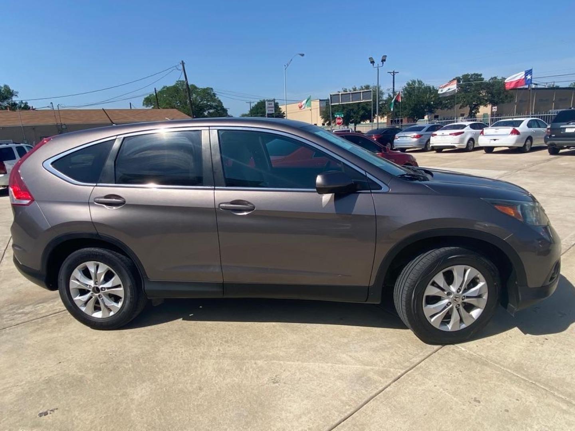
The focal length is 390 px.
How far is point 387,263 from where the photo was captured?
2.94 meters

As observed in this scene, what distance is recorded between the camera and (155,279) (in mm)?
3246

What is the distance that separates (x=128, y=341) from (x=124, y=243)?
2.71ft

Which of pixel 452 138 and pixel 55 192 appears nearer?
pixel 55 192

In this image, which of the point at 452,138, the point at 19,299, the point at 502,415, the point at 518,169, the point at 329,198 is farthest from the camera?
the point at 452,138

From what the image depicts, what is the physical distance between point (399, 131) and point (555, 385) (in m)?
22.7

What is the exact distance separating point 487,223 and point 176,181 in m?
2.38

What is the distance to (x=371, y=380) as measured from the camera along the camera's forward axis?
2.65 m

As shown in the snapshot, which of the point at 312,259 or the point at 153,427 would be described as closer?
the point at 153,427

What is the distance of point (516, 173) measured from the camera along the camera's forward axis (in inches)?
459

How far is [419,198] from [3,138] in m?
54.4

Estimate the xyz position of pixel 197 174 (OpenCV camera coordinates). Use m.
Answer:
(-0.72, -0.33, 3.12)

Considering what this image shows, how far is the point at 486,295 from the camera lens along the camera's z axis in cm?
296

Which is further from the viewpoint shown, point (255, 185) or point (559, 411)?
point (255, 185)

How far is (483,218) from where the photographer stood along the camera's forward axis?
9.26 feet

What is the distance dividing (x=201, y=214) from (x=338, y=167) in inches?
44.3

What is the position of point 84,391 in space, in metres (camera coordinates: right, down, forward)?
(-1.37, 1.19, 2.65)

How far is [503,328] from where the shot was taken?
10.7 ft

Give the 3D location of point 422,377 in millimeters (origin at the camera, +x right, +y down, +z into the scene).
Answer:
(918, 1103, 2666)

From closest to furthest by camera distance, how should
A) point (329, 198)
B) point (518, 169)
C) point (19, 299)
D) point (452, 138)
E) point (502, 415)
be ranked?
point (502, 415)
point (329, 198)
point (19, 299)
point (518, 169)
point (452, 138)

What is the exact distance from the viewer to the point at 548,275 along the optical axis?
9.63 ft

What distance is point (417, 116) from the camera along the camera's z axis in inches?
2820

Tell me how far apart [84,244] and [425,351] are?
292 cm
